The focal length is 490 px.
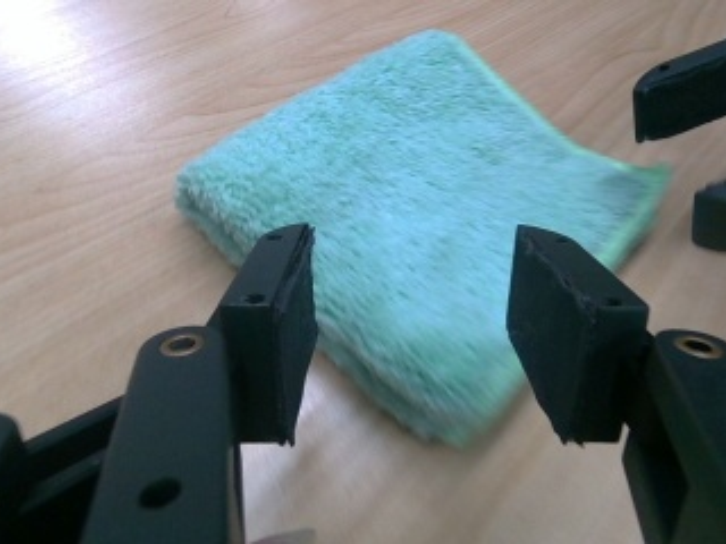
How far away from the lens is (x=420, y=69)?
0.186m

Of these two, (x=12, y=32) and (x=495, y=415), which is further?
(x=12, y=32)

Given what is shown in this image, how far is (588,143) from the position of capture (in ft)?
0.702

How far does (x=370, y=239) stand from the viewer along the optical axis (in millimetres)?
151

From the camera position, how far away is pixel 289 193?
15.5 cm

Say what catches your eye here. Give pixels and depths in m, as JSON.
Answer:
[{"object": "towel", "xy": [434, 227], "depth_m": 0.157}]

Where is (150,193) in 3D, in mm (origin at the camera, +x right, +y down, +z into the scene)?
(-76, -28, 180)

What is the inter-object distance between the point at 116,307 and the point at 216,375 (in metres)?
0.104

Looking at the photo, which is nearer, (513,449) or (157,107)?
(513,449)

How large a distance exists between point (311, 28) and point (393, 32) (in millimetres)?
41

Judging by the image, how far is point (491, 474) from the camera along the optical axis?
13.4 cm

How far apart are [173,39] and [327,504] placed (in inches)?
8.40

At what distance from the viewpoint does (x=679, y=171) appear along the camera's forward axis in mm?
209

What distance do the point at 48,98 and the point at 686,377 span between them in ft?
0.775

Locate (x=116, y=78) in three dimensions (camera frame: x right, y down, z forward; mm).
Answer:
(-105, -83, 214)

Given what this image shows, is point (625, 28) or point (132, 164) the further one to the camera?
point (625, 28)

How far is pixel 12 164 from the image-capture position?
0.600ft

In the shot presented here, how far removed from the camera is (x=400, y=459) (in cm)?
13.5
